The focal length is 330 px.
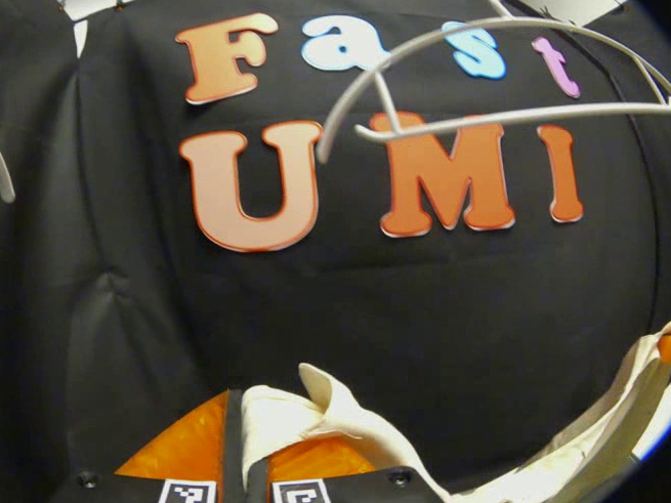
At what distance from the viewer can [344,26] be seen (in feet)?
2.227

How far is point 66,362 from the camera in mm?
462

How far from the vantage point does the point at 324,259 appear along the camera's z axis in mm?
717

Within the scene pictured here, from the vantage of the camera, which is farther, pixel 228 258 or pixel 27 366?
pixel 228 258

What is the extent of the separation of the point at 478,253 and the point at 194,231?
2.284ft

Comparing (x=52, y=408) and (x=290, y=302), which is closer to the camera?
(x=52, y=408)

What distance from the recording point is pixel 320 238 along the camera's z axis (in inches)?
27.91

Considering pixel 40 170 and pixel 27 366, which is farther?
pixel 40 170

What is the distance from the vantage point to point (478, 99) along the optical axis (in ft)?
2.383

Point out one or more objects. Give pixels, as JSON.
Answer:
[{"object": "cream garment", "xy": [531, 483]}]

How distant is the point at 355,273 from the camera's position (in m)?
0.735

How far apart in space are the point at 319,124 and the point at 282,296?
0.439 m

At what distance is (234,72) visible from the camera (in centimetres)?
65.3

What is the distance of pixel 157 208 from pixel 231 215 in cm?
20.5

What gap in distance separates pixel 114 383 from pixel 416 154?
2.973ft

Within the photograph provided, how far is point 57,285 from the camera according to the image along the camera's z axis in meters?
0.487

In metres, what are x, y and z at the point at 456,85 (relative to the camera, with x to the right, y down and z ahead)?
(0.348, -0.468, 0.714)

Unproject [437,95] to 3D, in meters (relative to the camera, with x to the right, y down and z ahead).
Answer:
(0.282, -0.423, 0.708)
